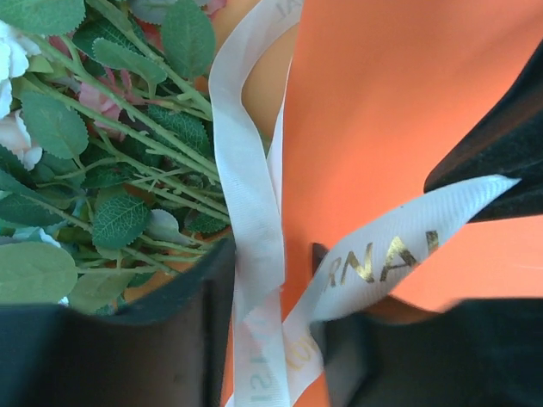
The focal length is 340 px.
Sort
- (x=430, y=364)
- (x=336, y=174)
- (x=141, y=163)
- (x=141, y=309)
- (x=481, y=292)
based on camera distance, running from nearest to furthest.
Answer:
(x=430, y=364), (x=141, y=309), (x=336, y=174), (x=481, y=292), (x=141, y=163)

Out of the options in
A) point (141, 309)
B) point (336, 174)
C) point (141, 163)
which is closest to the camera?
point (141, 309)

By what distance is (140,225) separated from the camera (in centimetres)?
19.9

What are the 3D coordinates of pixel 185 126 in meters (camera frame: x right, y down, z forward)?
(-0.046, -0.041, 0.178)

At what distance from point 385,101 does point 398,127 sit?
1.4cm

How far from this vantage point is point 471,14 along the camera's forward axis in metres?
0.152

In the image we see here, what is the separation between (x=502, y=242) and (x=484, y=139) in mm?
145

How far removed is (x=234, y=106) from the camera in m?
0.173

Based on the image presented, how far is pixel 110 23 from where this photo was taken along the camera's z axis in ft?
0.566

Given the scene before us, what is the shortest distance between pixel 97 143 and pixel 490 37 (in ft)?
0.716

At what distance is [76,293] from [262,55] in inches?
7.41

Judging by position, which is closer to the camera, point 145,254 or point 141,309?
point 141,309

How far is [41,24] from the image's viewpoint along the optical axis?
0.538ft

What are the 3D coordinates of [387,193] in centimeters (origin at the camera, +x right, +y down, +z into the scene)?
(5.9, -0.5, 17.0)

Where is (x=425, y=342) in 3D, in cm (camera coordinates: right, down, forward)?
(1.9, 1.7, 4.2)

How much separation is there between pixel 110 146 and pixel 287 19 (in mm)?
132

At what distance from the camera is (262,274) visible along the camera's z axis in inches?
5.34

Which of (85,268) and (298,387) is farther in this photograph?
(85,268)

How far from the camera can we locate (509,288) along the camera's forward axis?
18.2cm

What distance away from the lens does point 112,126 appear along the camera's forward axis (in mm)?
184

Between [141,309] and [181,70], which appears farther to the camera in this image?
[181,70]

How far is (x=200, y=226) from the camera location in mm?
198

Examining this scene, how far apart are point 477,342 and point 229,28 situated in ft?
0.748
